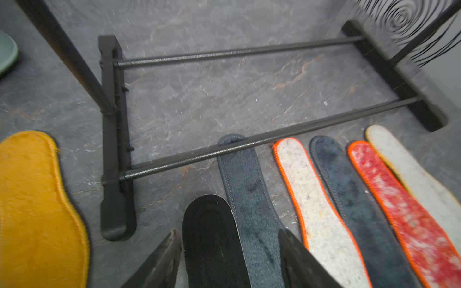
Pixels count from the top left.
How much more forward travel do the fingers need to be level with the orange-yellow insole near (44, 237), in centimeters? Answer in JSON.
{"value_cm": 5.2}
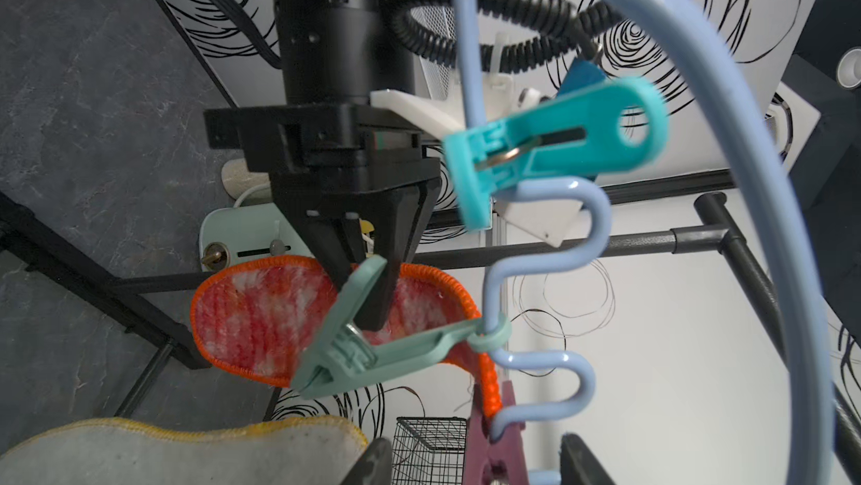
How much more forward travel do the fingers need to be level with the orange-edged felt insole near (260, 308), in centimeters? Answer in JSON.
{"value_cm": 10.3}
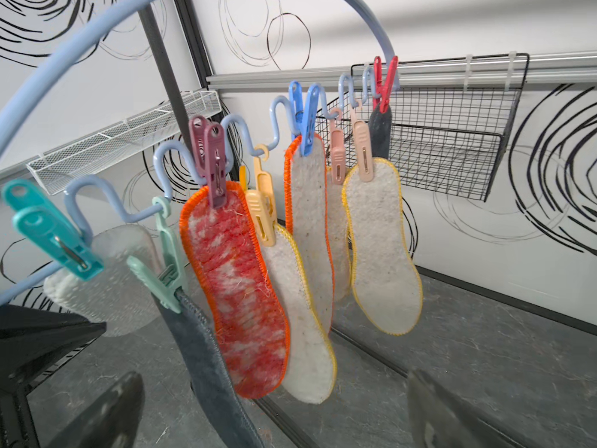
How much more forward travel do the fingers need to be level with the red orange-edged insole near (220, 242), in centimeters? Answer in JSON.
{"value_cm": 10.0}
